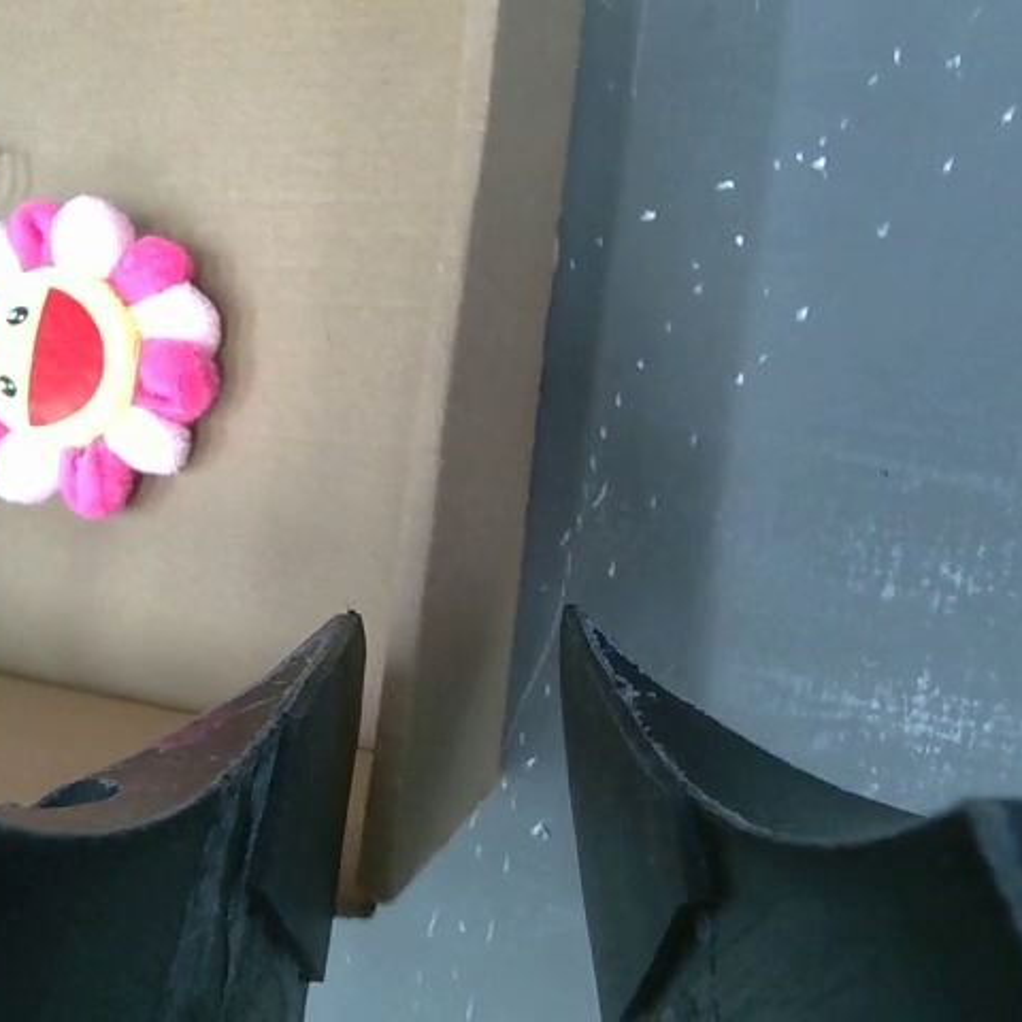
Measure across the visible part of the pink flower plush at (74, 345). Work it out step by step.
Actual size ≈ 6.8 cm
Opposite edges: (4, 496), (131, 224)
Size in the image = sqrt((131 - 4)^2 + (496 - 224)^2) = 300 px
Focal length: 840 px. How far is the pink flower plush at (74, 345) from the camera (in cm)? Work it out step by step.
Distance = focal length * actual size / size in the image = 840 * 6.8 / 300 = 19.0 cm
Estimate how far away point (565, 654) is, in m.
0.132
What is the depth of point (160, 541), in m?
0.196
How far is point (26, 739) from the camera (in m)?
0.167
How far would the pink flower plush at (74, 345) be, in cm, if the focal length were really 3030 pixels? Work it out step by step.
Distance = focal length * actual size / size in the image = 3030 * 6.8 / 300 = 68.7 cm
